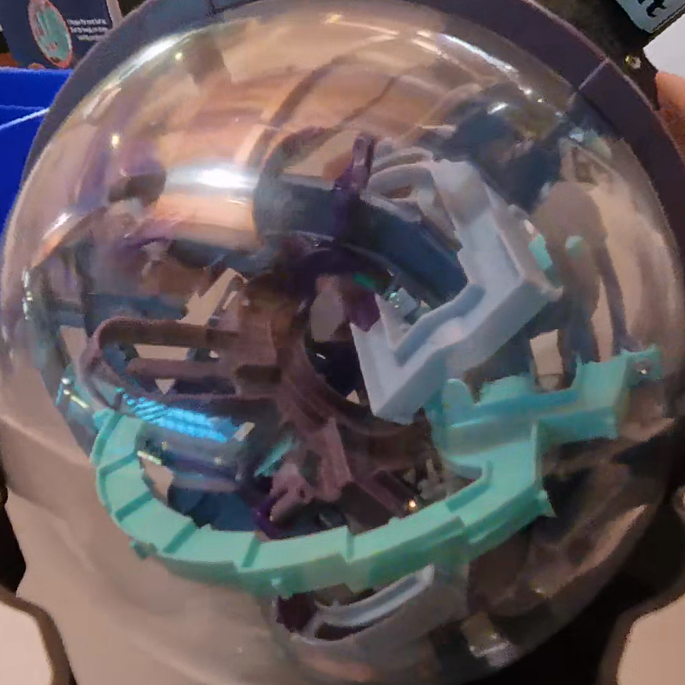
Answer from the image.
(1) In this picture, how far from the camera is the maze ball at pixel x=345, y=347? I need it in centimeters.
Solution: That's 10.7 centimetres.
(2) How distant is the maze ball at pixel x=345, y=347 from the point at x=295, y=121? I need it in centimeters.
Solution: Around 3.8 centimetres.
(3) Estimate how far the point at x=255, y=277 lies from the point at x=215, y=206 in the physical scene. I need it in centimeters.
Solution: Close to 1.3 centimetres.
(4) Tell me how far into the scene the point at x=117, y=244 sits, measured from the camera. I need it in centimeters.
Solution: About 11.1 centimetres.
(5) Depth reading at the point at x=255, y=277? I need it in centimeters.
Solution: 10.7 centimetres, roughly.
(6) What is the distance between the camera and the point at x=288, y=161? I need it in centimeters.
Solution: Around 11.0 centimetres.
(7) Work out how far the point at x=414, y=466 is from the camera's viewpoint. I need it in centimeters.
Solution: Roughly 10.3 centimetres.
